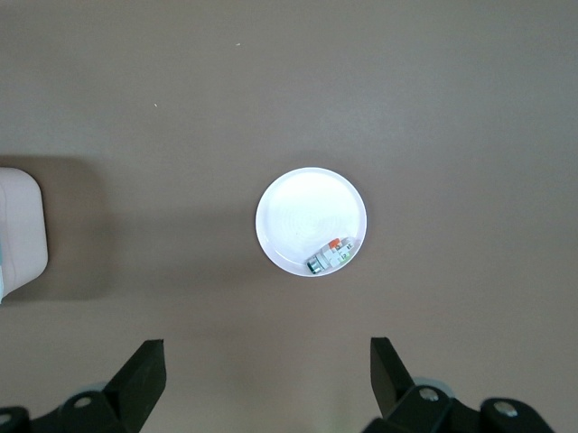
distance camera to the spot at (409, 254) (mm): 602
distance camera to the spot at (464, 365) (mm): 633
distance camera to the spot at (307, 301) (mm): 620
distance camera to the spot at (305, 266) (mm): 601
